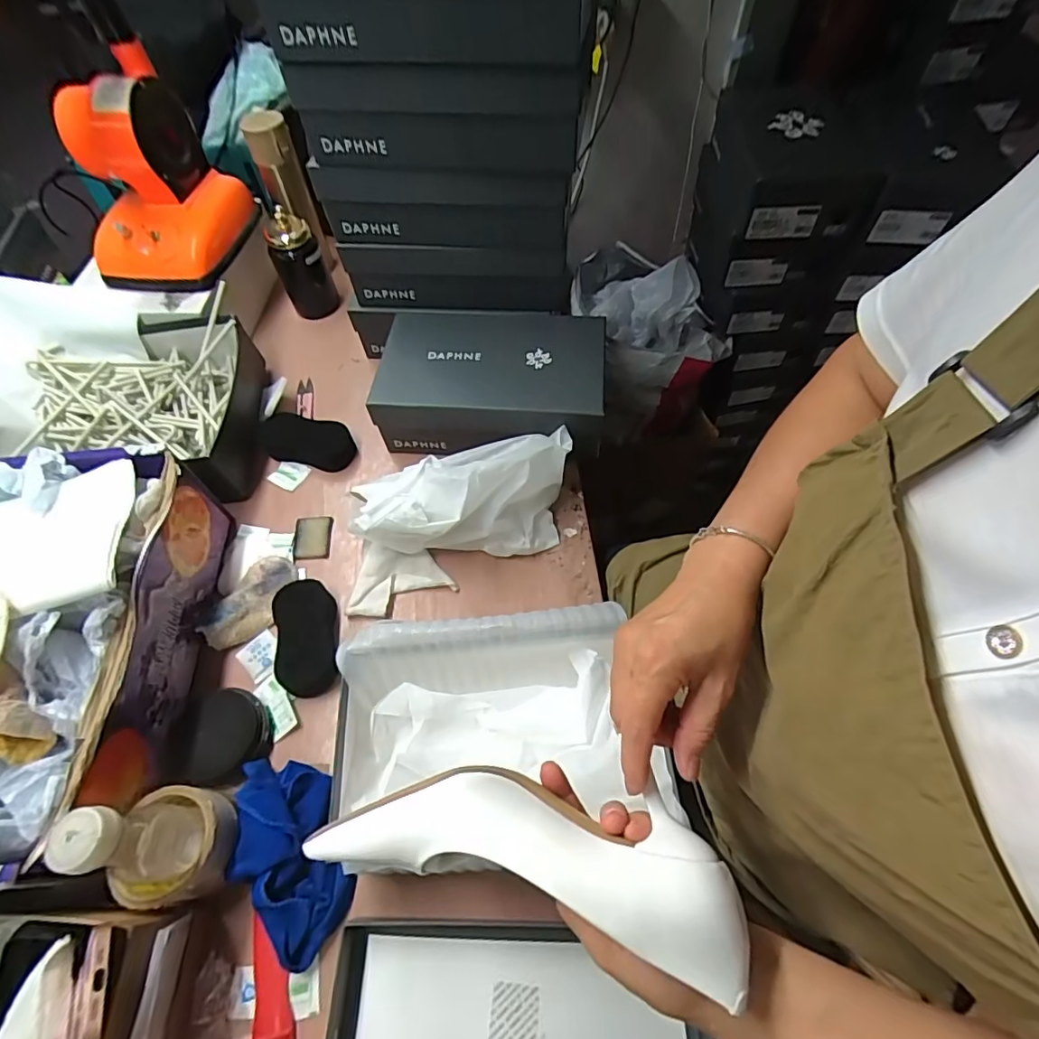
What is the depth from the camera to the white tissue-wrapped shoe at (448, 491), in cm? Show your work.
Edge pixels: (353, 530), (562, 482)
Physical span parallel to the image plane ≈ 26.2 cm
Apparent span = √((562 − 353)² + (530 − 482)²) = 214 px
Focal length ≈ 530 px
Depth = focal length × physical span / apparent span = 530 × 26.2 / 214 = 64.9 cm
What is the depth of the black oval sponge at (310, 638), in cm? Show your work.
Edge pixels: (306, 578), (310, 699)
Physical span parallel to the image plane ≈ 13.7 cm
Apparent span = √((310 − 306)² + (699 − 578)²) = 121 px
Depth = focal length × physical span / apparent span = 530 × 13.7 / 121 = 60.0 cm
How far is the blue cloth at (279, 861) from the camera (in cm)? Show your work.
Edge pixels: (261, 759), (311, 966)
Physical span parallel to the image plane ≈ 19.7 cm
Apparent span = √((311 − 261)² + (966 − 759)²) = 213 px
Depth = focal length × physical span / apparent span = 530 × 19.7 / 213 = 49.0 cm
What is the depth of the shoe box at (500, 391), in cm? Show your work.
Edge pixels: (370, 386), (604, 389)
Physical span parallel to the image plane ≈ 32.2 cm
Apparent span = √((604 − 370)² + (389 − 386)²) = 234 px
Depth = focal length × physical span / apparent span = 530 × 32.2 / 234 = 72.9 cm
